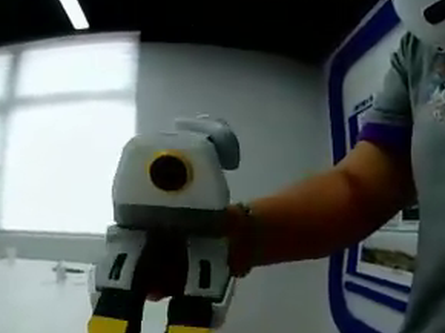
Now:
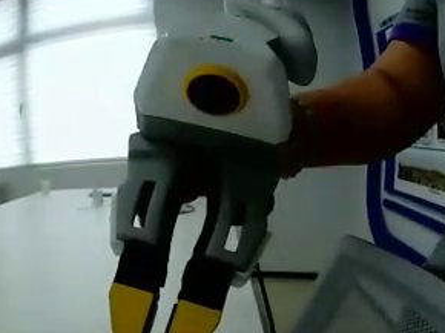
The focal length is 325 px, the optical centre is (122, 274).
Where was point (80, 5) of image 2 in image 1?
[68, 74]
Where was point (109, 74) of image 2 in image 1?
[86, 148]
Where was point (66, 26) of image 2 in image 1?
[52, 94]
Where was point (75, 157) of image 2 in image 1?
[44, 227]
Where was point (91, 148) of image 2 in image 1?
[57, 220]
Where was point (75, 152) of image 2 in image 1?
[44, 223]
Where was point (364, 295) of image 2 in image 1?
out of view
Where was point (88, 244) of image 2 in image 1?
[48, 323]
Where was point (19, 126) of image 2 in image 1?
out of view
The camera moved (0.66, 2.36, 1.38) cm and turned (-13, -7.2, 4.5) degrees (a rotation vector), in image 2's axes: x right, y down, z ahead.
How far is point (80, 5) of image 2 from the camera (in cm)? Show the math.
Match in image 1: (68, 74)
Lens distortion: too large to triangulate
Depth by eye ≈ 206.4 cm
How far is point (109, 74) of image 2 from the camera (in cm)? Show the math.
Match in image 1: (86, 148)
Lens distortion: too large to triangulate
Depth by eye ≈ 225.2 cm
